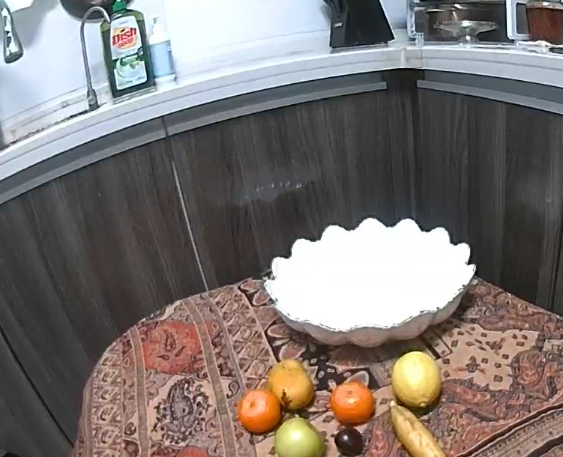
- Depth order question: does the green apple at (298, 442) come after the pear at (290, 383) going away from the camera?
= no
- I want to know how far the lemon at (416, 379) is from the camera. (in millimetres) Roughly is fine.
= 436
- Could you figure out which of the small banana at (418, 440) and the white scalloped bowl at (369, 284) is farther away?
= white scalloped bowl
